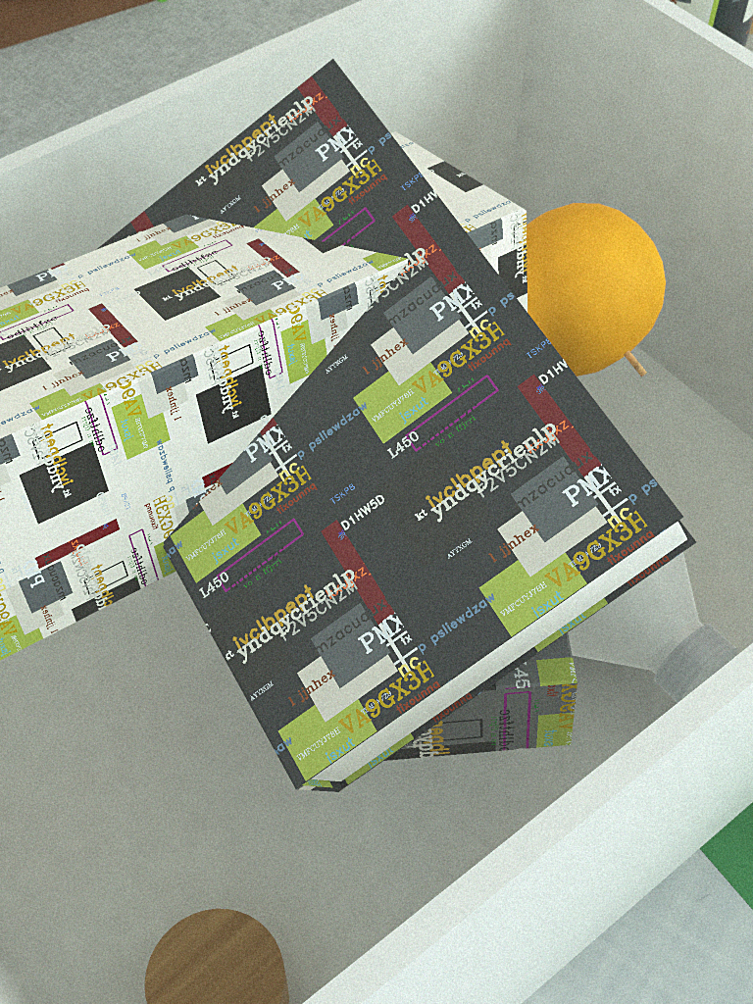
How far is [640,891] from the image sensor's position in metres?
0.436

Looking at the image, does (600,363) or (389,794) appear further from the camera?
(389,794)

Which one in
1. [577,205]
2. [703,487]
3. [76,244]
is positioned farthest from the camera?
[703,487]

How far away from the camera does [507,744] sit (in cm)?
38.9

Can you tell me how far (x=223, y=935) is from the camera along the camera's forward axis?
0.409m

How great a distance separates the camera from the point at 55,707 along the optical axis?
490 mm

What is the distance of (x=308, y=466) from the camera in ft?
1.181

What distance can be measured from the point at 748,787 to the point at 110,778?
0.236 m

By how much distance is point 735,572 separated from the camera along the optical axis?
0.530 meters

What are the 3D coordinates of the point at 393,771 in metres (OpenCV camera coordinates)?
(0.007, 0.103, 0.475)

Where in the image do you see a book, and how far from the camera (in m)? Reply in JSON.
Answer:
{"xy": [399, 465], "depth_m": 0.350}

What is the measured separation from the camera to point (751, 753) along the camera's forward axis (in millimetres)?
389

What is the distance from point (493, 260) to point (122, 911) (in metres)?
0.263

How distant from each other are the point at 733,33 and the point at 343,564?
43.6cm

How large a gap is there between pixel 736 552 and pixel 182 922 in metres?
0.280

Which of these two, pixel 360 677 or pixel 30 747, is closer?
pixel 360 677

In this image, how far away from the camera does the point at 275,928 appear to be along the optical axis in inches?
17.31

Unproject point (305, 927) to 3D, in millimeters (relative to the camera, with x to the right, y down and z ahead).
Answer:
(-25, 151, 440)
